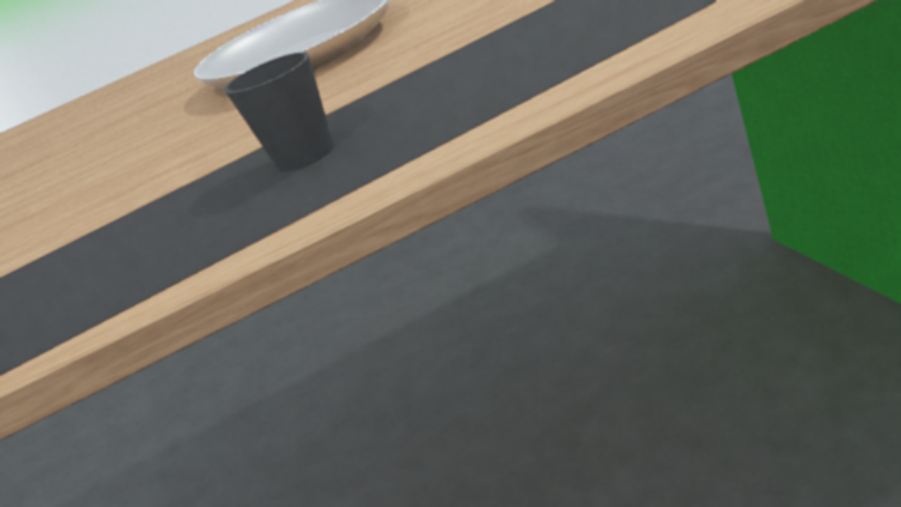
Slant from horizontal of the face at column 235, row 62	32°
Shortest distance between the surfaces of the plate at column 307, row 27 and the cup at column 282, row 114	20 centimetres
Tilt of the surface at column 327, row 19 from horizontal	32°
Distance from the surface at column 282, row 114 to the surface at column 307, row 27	47 centimetres
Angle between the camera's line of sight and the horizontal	25°
